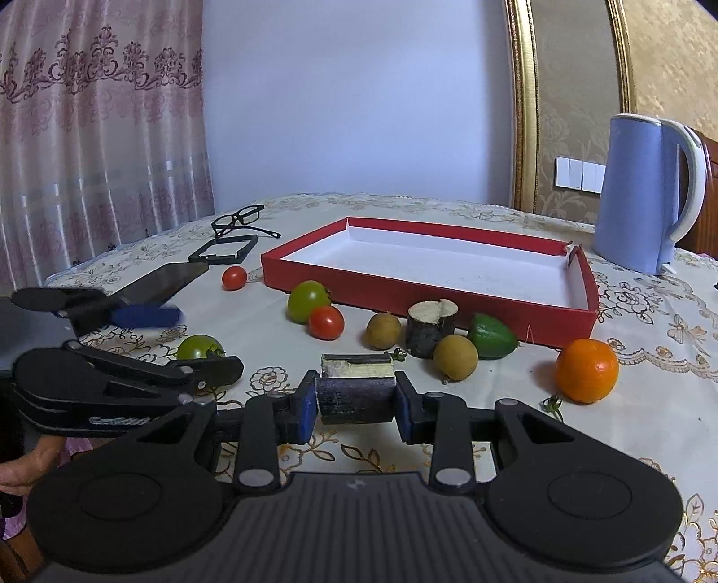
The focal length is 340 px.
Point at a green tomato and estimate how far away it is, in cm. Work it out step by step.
Pixel: (310, 294)
Endpoints: (288, 314), (324, 287)
Size in pixels = sqrt((324 - 288)**2 + (314 - 287)**2) = 45 px
Physical size ~ 3.8 cm
Depth = focal length * physical size / size in pixels = 340 * 3.8 / 45 = 28.7 cm
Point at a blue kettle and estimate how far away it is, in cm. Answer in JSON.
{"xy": [639, 225], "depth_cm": 33.8}
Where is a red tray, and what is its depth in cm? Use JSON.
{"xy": [372, 264], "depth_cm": 39.1}
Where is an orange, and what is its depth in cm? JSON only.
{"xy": [587, 367], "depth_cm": 15.9}
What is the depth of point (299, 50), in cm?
97.7
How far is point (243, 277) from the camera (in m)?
0.346
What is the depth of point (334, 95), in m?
1.020
